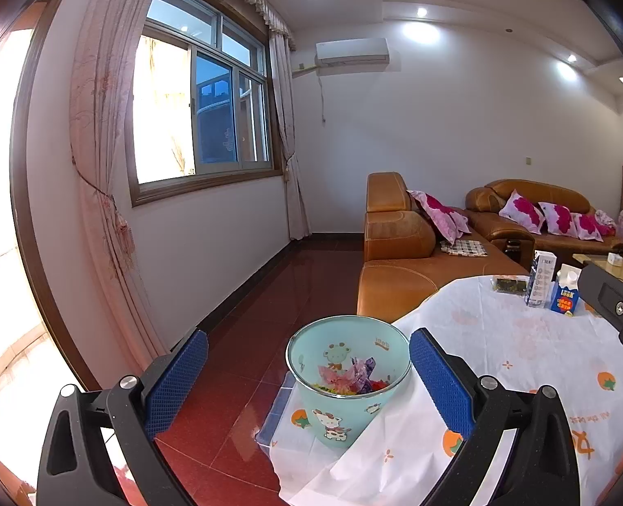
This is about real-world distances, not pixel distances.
Query: How far off is the point at (498, 120) from the point at (298, 193)? A rough figure will do.
Result: 2.6 m
Query: Need to know how much deeper the point at (298, 193) is than the point at (250, 224). A rough figure will do.
Result: 0.7 m
Query: If you stretched a string from the point at (186, 295) straight to the point at (250, 224), how long would it be? A rough figure will do.
Result: 0.9 m
Query: Verify: the point at (498, 120) has smaller depth from the camera than the point at (186, 295). Answer yes or no.
Result: no
Query: How much is the distance from the point at (419, 396) to the point at (385, 144)? A rough figure will do.
Result: 2.7 m
Query: Who's farther from the camera here, the point at (385, 144) or the point at (419, 396)?
Result: the point at (385, 144)
